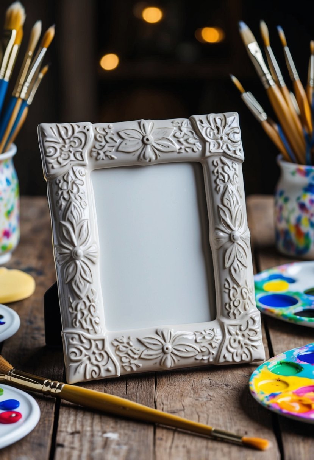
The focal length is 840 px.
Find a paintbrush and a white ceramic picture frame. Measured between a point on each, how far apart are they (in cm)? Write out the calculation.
Paintbrush: pixel (272, 92), depth ≈ 91.3 cm
White ceramic picture frame: pixel (86, 254), depth ≈ 67.3 cm
Offset in the image plane ≈ 24.8 cm
Depth offset = 91.3 - 67.3 = 24.0 cm
Total distance = sqrt(offset in the image plane^2 + depth offset^2) = sqrt(24.8^2 + 24.0^2) = 34.5 cm
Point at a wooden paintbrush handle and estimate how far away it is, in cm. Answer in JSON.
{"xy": [128, 408], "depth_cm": 62.6}
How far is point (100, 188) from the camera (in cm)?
69.0
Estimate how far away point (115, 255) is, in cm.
68.6
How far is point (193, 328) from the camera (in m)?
0.689
